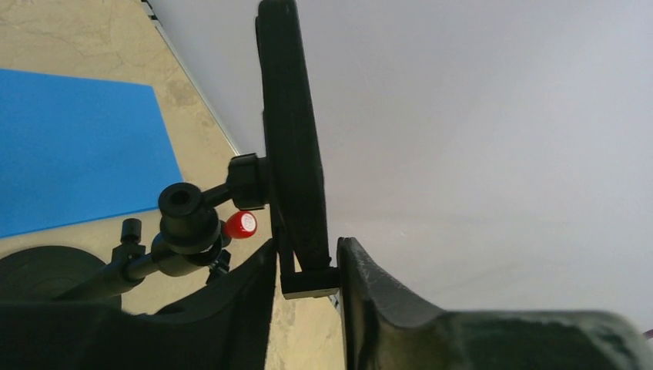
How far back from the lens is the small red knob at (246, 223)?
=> ~0.410 m.
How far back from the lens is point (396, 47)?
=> ~0.459 m.
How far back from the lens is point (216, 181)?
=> ~0.493 m.
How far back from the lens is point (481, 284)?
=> ~0.577 m.
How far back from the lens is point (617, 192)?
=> ~0.447 m.
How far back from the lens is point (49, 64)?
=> ~0.351 m.
